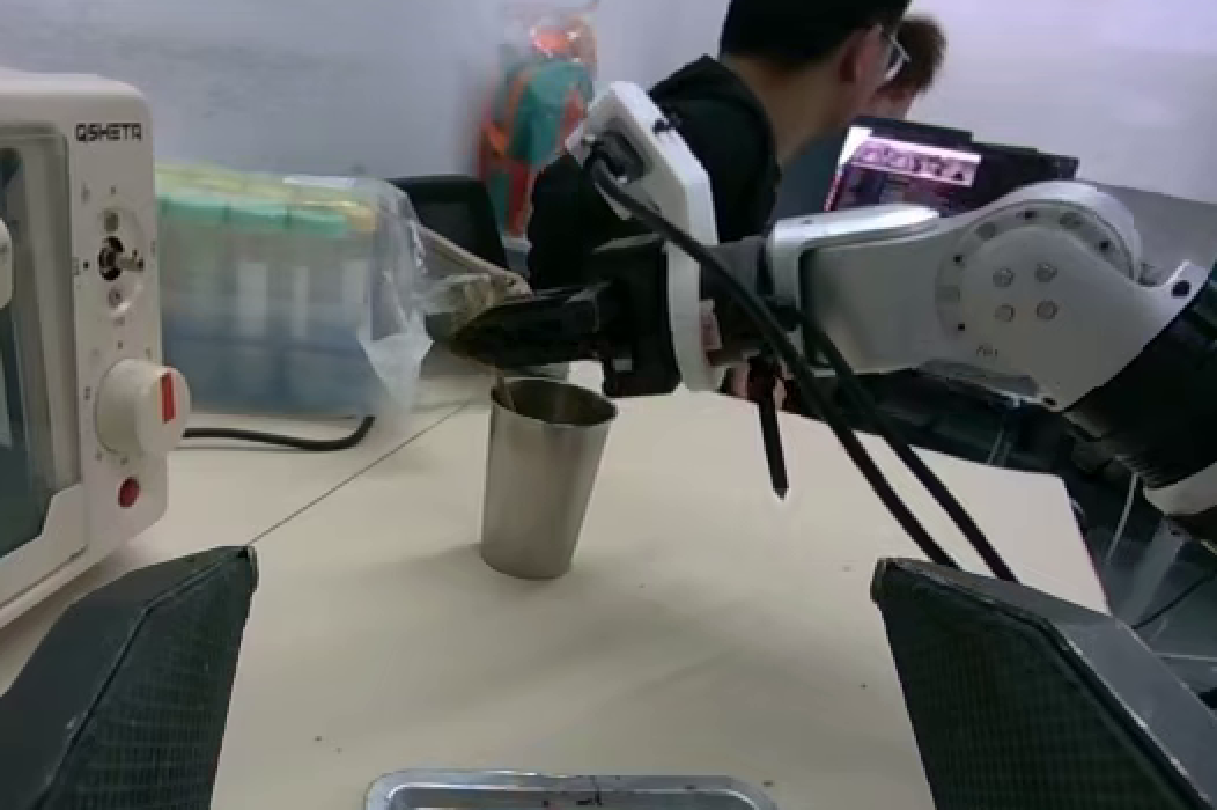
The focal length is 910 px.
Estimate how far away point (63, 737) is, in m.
0.06
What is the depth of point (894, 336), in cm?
33.3
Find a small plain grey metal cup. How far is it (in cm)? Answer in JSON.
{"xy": [540, 477], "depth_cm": 41.3}
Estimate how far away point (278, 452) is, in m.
0.54
